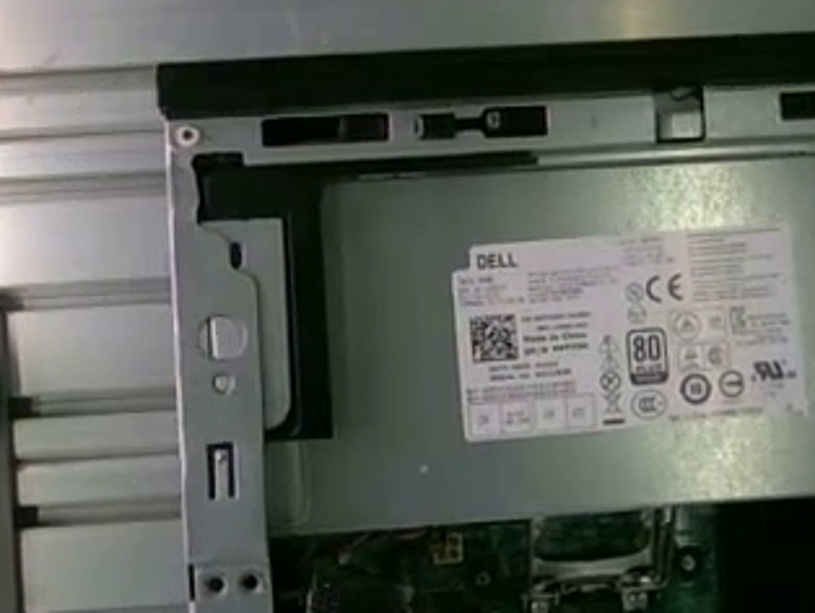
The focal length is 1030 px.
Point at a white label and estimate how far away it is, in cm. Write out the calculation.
Position in the image: (600, 333)
Endpoints: (457, 345), (798, 318)
Span in pixels = sqrt((798 - 457)^2 + (345 - 318)^2) = 342 px
Real span: about 7.7 cm
Depth = focal length * real span / span in pixels = 1030 * 7.7 / 342 = 23.2 cm
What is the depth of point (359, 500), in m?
0.222
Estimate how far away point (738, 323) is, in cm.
22.7
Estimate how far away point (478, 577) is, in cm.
36.1
